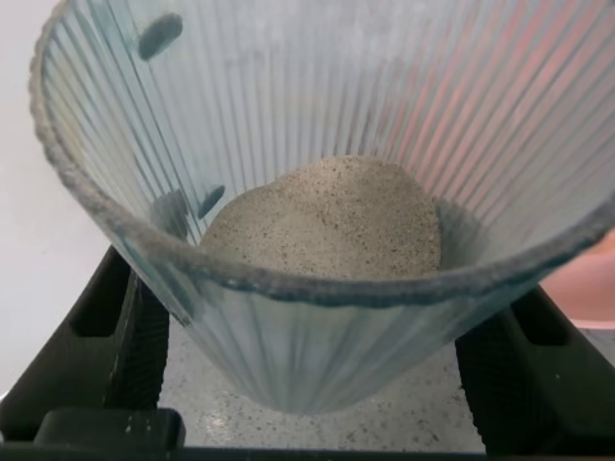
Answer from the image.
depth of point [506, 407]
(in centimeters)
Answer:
about 8.4 centimeters
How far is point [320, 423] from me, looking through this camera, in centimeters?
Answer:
about 28.1 centimeters
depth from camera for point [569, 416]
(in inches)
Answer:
about 2.7 inches
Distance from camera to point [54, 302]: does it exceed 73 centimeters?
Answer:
no
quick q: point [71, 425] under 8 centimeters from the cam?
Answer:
yes
